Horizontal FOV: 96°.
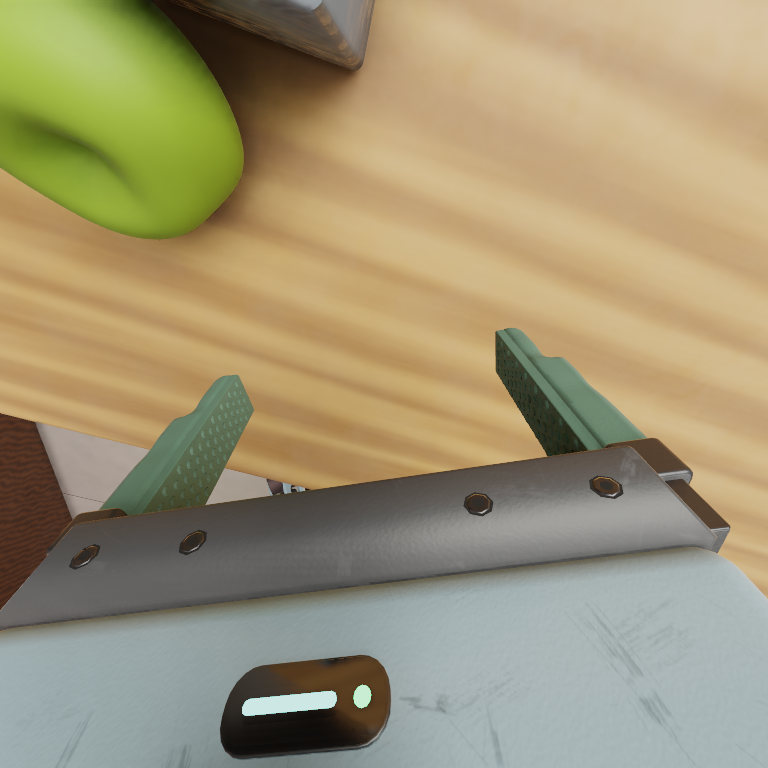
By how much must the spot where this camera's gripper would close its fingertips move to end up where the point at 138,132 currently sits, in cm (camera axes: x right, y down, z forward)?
(-9.3, -9.7, -1.2)

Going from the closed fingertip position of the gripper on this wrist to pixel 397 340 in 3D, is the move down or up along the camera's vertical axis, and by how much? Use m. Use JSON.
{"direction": "up", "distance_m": 0.029}

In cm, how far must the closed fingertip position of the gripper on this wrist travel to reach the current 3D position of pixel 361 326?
12.4

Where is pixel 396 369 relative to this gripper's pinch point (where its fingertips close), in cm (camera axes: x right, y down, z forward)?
(1.8, -0.7, 13.7)

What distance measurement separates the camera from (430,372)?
0.289m

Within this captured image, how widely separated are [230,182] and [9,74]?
8.2cm

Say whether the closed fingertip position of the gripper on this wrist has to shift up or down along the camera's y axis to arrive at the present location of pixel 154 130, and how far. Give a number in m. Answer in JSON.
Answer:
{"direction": "up", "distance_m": 0.100}

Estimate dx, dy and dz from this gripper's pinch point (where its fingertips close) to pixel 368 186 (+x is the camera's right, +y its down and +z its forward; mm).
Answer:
(-3, -118, 64)

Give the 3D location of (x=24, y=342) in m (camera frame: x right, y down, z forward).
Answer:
(-0.313, -0.036, 0.301)

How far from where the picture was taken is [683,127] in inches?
7.47

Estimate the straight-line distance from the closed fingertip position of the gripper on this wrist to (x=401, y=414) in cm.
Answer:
16.8

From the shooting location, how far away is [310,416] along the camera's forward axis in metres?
0.325

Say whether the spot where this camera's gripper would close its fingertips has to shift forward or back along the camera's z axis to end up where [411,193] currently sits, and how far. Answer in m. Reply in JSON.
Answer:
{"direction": "forward", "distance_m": 0.064}

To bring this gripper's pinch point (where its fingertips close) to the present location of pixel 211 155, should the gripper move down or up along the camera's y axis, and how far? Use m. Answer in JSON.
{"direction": "up", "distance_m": 0.104}

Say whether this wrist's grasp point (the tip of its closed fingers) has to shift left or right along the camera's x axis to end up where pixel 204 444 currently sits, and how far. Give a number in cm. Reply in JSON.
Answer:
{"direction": "left", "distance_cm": 5.4}

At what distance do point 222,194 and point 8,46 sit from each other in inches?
3.33

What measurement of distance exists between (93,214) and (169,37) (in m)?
0.095

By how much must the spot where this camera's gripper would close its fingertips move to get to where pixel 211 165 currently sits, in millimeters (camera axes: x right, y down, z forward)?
(-77, -102, 17)

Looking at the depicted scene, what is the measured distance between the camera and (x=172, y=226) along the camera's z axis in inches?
7.37

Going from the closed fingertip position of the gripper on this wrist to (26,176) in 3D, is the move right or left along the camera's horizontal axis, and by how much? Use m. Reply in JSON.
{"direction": "left", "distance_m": 0.159}
